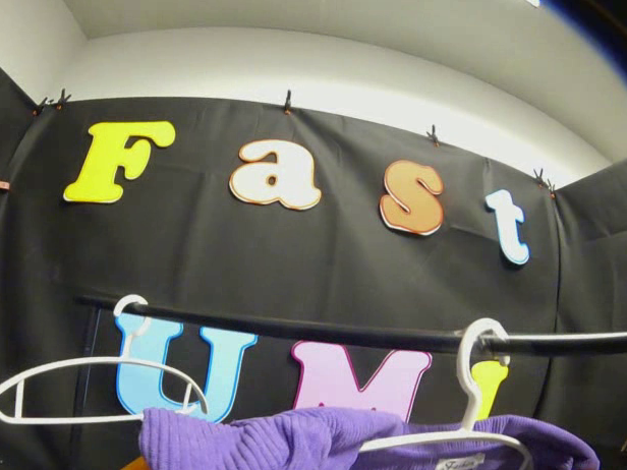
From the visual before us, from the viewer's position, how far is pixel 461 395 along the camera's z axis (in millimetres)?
667

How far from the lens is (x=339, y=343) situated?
246mm

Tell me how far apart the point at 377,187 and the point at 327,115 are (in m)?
0.310

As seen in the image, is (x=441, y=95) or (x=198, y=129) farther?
(x=441, y=95)

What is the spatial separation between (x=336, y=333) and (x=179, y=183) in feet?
2.200

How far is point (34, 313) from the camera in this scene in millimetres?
560

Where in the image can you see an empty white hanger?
[83,391]

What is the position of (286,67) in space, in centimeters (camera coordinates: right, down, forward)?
(-5.0, -87.8, 133.3)

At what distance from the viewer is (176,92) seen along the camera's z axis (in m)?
1.103

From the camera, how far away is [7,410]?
1.415ft

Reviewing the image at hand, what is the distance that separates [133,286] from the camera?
2.108 feet

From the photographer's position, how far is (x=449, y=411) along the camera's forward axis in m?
0.648

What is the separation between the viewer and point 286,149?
0.873 metres

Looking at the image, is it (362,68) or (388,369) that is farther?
(362,68)

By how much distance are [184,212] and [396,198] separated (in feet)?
1.812

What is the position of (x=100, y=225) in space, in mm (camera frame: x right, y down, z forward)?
(-520, -44, 682)

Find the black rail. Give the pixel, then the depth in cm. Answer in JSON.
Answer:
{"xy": [329, 331], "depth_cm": 25.1}

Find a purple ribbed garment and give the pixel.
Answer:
(257,452)

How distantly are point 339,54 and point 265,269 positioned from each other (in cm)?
147.8

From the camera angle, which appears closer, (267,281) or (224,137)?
(267,281)
